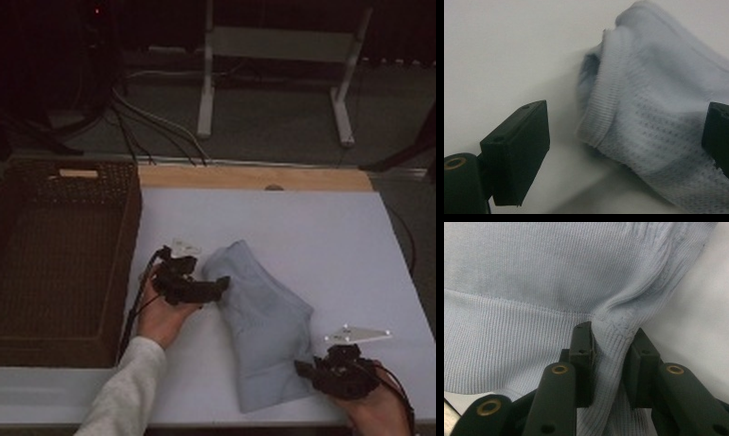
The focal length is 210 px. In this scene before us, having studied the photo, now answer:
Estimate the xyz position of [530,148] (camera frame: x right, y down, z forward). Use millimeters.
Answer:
(-22, 17, 83)

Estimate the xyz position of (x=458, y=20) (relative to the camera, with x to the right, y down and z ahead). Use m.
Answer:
(-0.108, -0.074, 0.187)

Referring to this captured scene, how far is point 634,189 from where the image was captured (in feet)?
0.42

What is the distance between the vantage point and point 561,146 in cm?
13.8

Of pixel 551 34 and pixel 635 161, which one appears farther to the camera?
pixel 551 34

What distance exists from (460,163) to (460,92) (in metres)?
0.10

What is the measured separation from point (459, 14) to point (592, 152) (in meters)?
0.17

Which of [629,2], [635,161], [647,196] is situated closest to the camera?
[635,161]

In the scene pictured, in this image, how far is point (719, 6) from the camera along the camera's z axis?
0.29 metres

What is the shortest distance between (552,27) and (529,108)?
0.441 feet

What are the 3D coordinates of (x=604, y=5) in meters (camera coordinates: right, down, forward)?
(0.021, -0.118, 0.237)

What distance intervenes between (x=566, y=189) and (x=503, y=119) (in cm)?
6.3

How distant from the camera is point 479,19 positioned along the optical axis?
191 mm

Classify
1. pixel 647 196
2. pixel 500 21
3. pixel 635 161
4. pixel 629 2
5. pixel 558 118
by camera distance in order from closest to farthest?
pixel 635 161 → pixel 647 196 → pixel 558 118 → pixel 500 21 → pixel 629 2

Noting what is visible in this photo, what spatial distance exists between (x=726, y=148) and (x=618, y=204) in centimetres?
7.3

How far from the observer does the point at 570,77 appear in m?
0.17

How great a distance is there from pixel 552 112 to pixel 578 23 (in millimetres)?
109

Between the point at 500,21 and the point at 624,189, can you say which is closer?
the point at 624,189

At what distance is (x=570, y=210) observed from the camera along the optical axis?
0.388ft

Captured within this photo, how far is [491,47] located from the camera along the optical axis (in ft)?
0.58

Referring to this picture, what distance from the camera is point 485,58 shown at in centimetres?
16.9

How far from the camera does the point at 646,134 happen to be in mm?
98

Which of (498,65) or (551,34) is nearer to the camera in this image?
(498,65)
